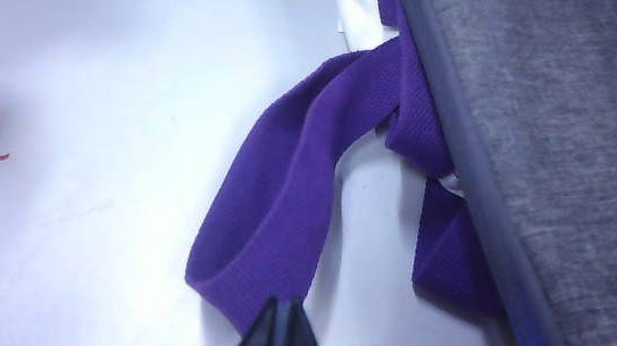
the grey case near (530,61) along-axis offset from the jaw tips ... 0.13 m
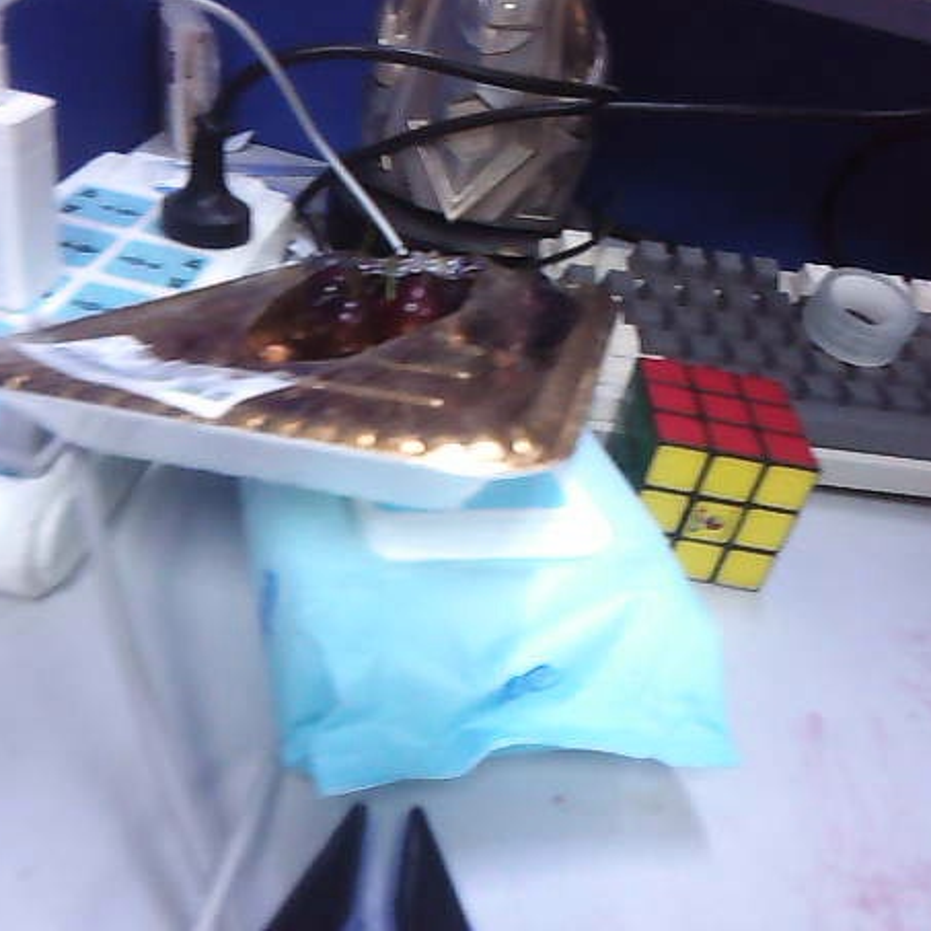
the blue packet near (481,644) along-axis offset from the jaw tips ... 0.11 m
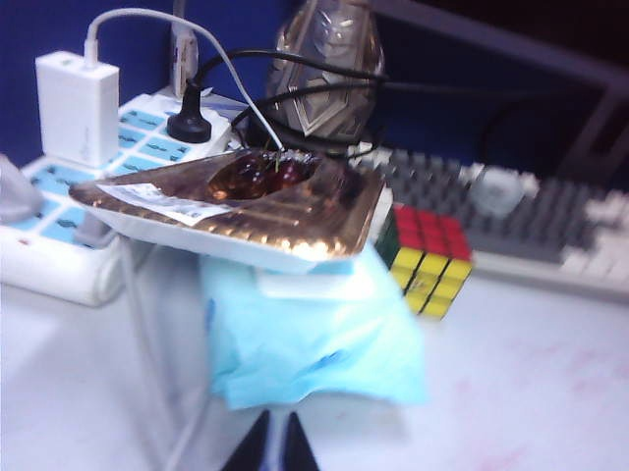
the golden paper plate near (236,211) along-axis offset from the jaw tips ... 0.13 m
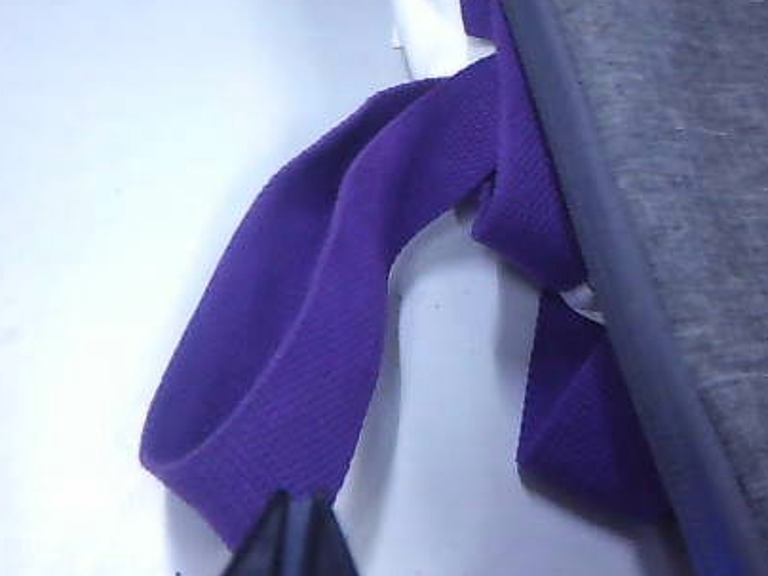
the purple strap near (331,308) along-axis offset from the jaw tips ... 0.10 m
